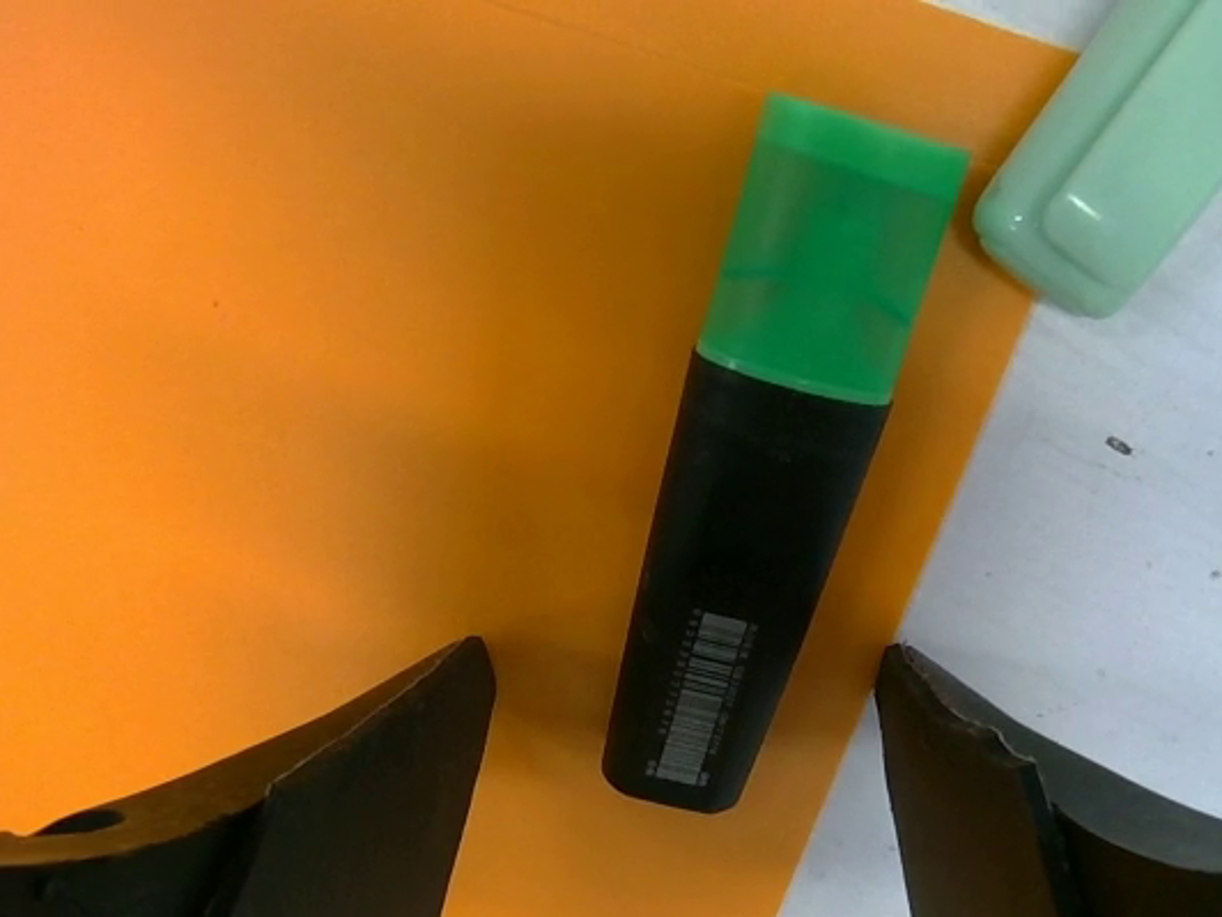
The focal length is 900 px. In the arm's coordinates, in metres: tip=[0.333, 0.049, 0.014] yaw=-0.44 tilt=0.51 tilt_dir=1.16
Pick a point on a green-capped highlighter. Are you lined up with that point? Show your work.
Green-capped highlighter: at (848, 196)
Going straight down, the gripper lands at: (681, 665)
Offset right in the picture ≈ 0.021 m
Offset up in the picture ≈ 0.072 m
Picture right, in the arm's axes = (cos(yaw), sin(yaw)) = (cos(-0.44), sin(-0.44)) = (0.905, -0.426)
Picture up, in the arm's axes = (-sin(yaw), cos(yaw)) = (0.426, 0.905)
Move = offset right · picture right + offset up · picture up = 0.021 · (0.905, -0.426) + 0.072 · (0.426, 0.905) = (0.050, 0.056) m
Target = tip + move = (0.333, 0.049) + (0.050, 0.056) = (0.383, 0.105) m
Length of the move = √(0.050² + 0.056²) = 0.075 m
Lined up (within 0.02 m)? 0.075 ≥ 0.02, so no
